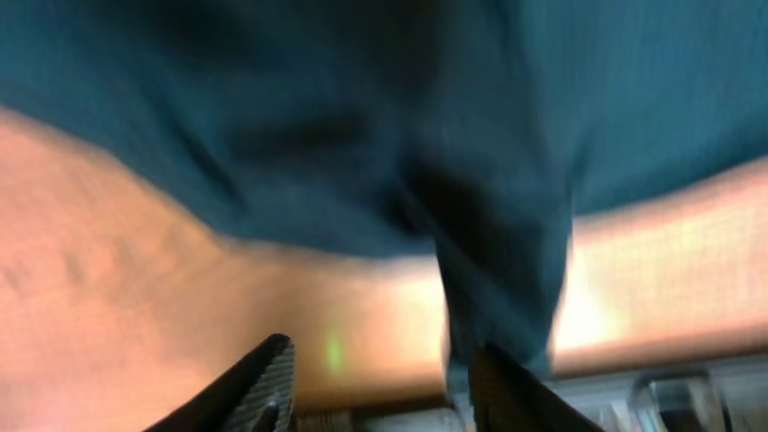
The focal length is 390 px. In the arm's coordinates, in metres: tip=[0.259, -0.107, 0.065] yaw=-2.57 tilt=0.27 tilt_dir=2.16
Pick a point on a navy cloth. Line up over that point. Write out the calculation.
Navy cloth: pixel (369, 127)
Spot straight below the gripper: (383, 168)
Error right in the image: about -0.006 m
Error up in the image: about 0.018 m
Image right, in the arm's axes = (cos(yaw), sin(yaw)) = (cos(-2.57), sin(-2.57)) = (-0.841, -0.541)
Image up, in the arm's axes = (-sin(yaw), cos(yaw)) = (0.541, -0.841)
Move = error right * image right + error up * image up = -0.006 * (-0.841, -0.541) + 0.018 * (0.541, -0.841) = (0.015, -0.012) m
New position = tip + move = (0.259, -0.107) + (0.015, -0.012) = (0.274, -0.119) m
Distance to move = sqrt(0.015^2 + (-0.012)^2) = 0.019 m
Lined up before the move (within 0.02 m)? 0.019 < 0.02, so yes
